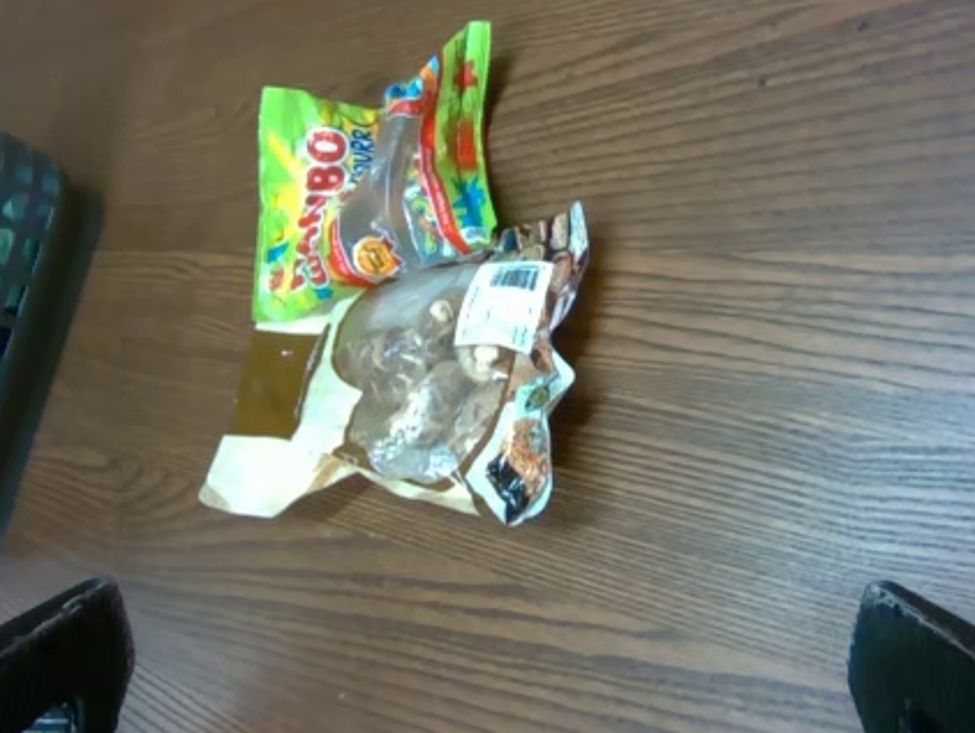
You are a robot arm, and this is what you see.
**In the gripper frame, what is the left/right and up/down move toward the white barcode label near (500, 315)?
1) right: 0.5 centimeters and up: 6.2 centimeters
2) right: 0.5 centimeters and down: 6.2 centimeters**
2)

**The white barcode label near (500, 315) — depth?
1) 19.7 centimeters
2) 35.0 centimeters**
2)

